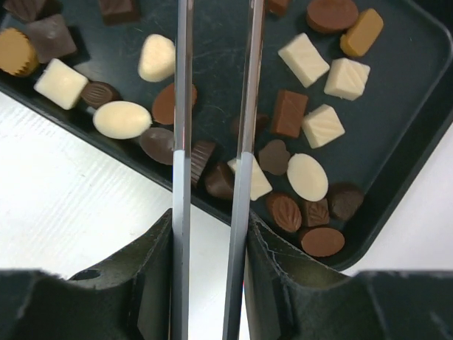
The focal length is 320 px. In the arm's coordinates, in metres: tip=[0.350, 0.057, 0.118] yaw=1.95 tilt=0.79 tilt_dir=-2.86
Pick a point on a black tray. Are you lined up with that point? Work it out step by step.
Black tray: pixel (429, 58)
Where the gripper would land if lowered vertically: (199, 188)
Gap right in the image ≈ 0.190 m
Gap up in the image ≈ 0.103 m
Image right, in the arm's axes = (cos(yaw), sin(yaw)) = (cos(1.95), sin(1.95)) = (-0.370, 0.929)
Image up, in the arm's axes = (-sin(yaw), cos(yaw)) = (-0.929, -0.370)
Move = gap right × image right + gap up × image up = 0.190 × (-0.370, 0.929) + 0.103 × (-0.929, -0.370) = (-0.166, 0.138) m
New position = tip + move = (0.350, 0.057) + (-0.166, 0.138) = (0.184, 0.195) m
Distance to move = √((-0.166)² + 0.138²) = 0.216 m
Lined up (within 0.02 m)? 0.216 ≥ 0.02, so no
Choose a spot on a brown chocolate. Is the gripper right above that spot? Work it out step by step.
Brown chocolate: pixel (289, 110)
Where the gripper would land if lowered vertically: (199, 188)
Gap right in the image ≈ 0.068 m
Gap up in the image ≈ 0.058 m
Image right, in the arm's axes = (cos(yaw), sin(yaw)) = (cos(1.95), sin(1.95)) = (-0.370, 0.929)
Image up, in the arm's axes = (-sin(yaw), cos(yaw)) = (-0.929, -0.370)
Move = gap right × image right + gap up × image up = 0.068 × (-0.370, 0.929) + 0.058 × (-0.929, -0.370) = (-0.079, 0.042) m
New position = tip + move = (0.350, 0.057) + (-0.079, 0.042) = (0.271, 0.099) m
Distance to move = √((-0.079)² + 0.042²) = 0.089 m
Lined up (within 0.02 m)? 0.089 ≥ 0.02, so no
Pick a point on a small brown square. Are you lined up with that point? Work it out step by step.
Small brown square: pixel (48, 31)
Where the gripper would land if lowered vertically: (199, 188)
Gap right in the image ≈ -0.105 m
Gap up in the image ≈ 0.111 m
Image right, in the arm's axes = (cos(yaw), sin(yaw)) = (cos(1.95), sin(1.95)) = (-0.370, 0.929)
Image up, in the arm's axes = (-sin(yaw), cos(yaw)) = (-0.929, -0.370)
Move = gap right × image right + gap up × image up = -0.105 × (-0.370, 0.929) + 0.111 × (-0.929, -0.370) = (-0.064, -0.139) m
New position = tip + move = (0.350, 0.057) + (-0.064, -0.139) = (0.286, -0.082) m
Distance to move = √((-0.064)² + (-0.139)²) = 0.153 m
Lined up (within 0.02 m)? 0.153 ≥ 0.02, so no
